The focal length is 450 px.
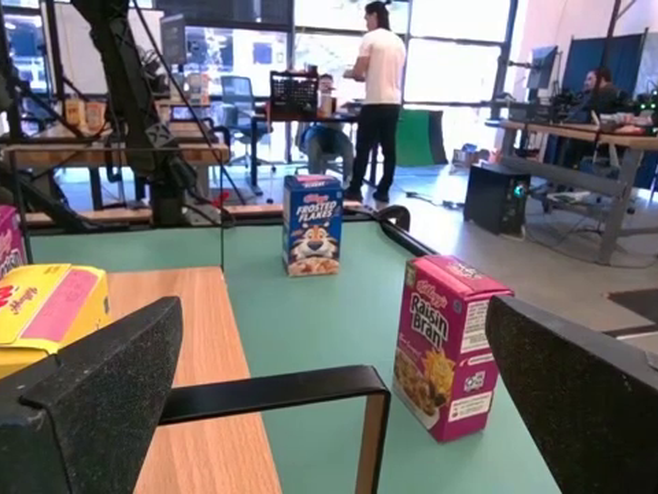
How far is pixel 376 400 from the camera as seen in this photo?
114 millimetres

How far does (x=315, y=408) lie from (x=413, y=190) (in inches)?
180.65

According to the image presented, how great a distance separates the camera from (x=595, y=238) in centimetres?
361.4

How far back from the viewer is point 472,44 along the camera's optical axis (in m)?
4.774

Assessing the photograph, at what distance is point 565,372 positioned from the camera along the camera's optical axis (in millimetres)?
83

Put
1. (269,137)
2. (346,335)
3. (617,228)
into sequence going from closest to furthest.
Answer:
1. (346,335)
2. (617,228)
3. (269,137)

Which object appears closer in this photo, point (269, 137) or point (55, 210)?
point (55, 210)

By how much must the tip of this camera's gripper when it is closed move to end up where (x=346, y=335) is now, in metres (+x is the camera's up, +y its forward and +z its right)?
(-0.076, 0.369, 0.013)

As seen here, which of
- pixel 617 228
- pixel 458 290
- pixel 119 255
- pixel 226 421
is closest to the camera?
pixel 226 421

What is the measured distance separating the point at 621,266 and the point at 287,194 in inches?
134.28

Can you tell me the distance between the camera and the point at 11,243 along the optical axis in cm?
26.4

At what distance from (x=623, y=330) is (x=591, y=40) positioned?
130.46 inches

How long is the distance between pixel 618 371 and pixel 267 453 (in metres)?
0.214

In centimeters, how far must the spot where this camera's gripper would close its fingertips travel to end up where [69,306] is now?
10.6

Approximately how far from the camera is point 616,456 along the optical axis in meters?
0.073

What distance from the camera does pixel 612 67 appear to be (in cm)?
430.9

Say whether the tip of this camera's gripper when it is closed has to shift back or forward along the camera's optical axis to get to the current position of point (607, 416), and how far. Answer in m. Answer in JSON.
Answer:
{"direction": "back", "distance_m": 0.036}

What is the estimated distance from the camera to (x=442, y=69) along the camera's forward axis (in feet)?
15.723

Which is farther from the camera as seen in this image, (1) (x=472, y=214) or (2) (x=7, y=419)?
(1) (x=472, y=214)

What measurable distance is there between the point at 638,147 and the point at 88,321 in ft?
12.780

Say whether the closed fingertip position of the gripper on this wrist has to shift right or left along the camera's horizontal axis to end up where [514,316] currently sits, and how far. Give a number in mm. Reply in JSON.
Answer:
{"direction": "right", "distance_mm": 36}

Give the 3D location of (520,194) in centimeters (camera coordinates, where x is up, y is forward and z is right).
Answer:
(41.6, 359.2, 149.5)

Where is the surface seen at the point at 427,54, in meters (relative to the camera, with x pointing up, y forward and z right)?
(1.998, 4.678, 1.008)

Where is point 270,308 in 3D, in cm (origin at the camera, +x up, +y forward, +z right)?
(-7.1, 52.3, -6.9)

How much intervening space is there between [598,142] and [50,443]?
3.972 m

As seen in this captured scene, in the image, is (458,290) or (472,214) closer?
(458,290)

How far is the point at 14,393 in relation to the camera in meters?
0.060
